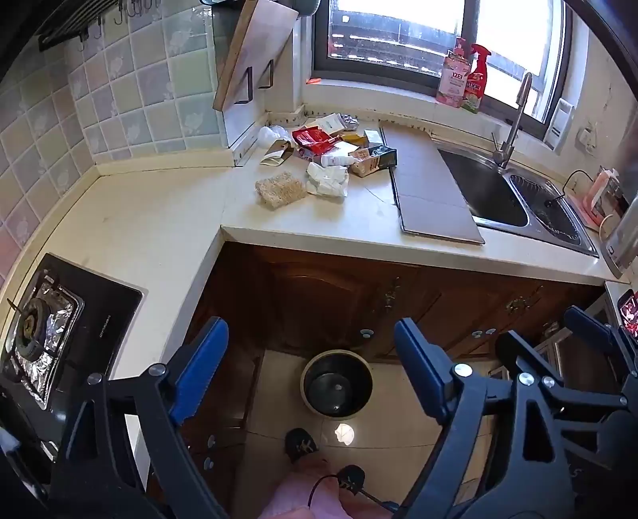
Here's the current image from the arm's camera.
**How far is the spot at x=362, y=186 from me, looking through this camera, in cm? Leave out the unit.**
50.0

**I want to know how far the spot at x=509, y=234 is from the spot at x=485, y=337. Measure in cm. Leave out the unit.**
42.9

**depth from camera for the spot at x=485, y=337
Measure in cm. Leave out the unit.**
65.3

**What's the range from the camera to the spot at x=232, y=187, in cm? Leave out the unit.**
48.4

